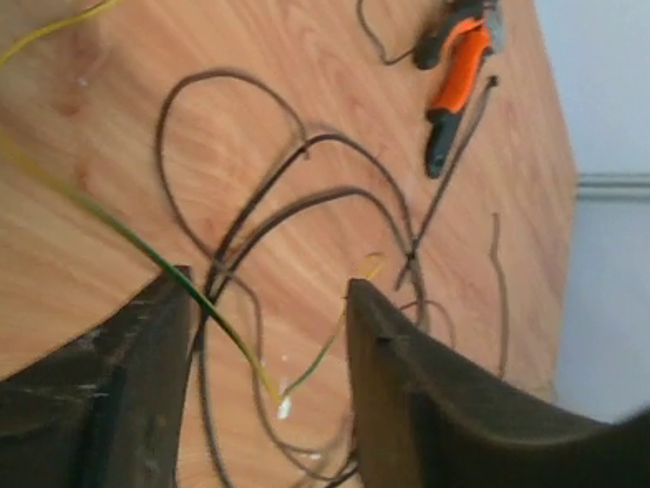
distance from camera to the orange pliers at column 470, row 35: 44.1cm
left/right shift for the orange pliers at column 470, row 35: right 13.2cm
